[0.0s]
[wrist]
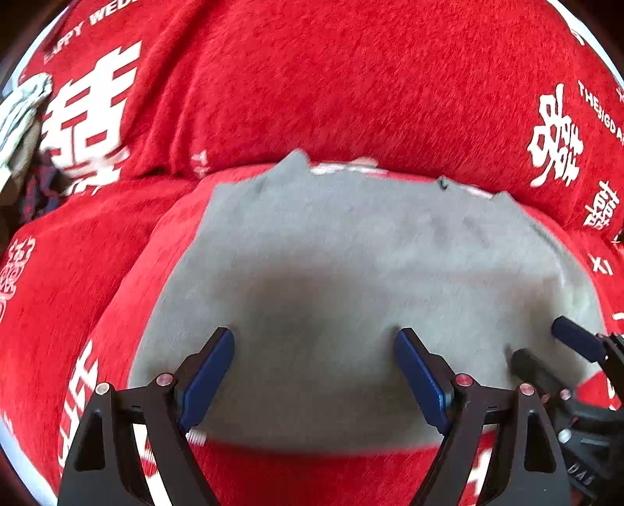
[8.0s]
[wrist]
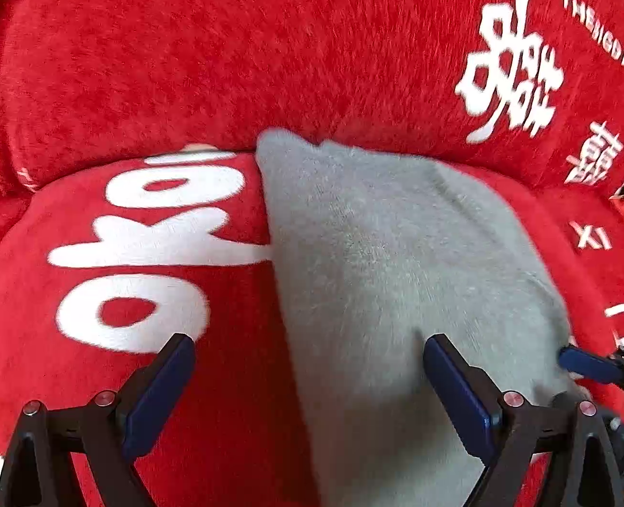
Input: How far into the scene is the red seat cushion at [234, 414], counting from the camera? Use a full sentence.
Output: As far as I can tell, the red seat cushion at [234, 414] is 0.141 m from the camera.
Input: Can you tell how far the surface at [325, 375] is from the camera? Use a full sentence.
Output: From the viewpoint of this photo, the surface at [325, 375] is 0.127 m away.
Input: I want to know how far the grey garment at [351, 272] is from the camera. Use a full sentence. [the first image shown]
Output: Seen from the camera, the grey garment at [351, 272] lies at a depth of 0.152 m.
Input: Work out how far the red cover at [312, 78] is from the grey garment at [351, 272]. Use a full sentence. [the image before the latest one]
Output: Between the red cover at [312, 78] and the grey garment at [351, 272], the distance is 0.229 m.
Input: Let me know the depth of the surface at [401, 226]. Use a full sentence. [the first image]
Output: Along the camera's viewing axis, the surface at [401, 226] is 0.190 m out.
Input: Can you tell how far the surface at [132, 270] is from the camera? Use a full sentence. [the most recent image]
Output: From the lens, the surface at [132, 270] is about 0.190 m away.
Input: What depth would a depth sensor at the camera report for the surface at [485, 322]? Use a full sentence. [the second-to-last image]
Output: The z-distance from the camera to the surface at [485, 322] is 0.126 m.
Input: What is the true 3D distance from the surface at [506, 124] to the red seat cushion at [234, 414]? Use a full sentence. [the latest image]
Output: The real-world distance between the surface at [506, 124] and the red seat cushion at [234, 414] is approximately 0.382 m.
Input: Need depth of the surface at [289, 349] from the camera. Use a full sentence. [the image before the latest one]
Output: The surface at [289, 349] lies at roughly 0.117 m from the camera.
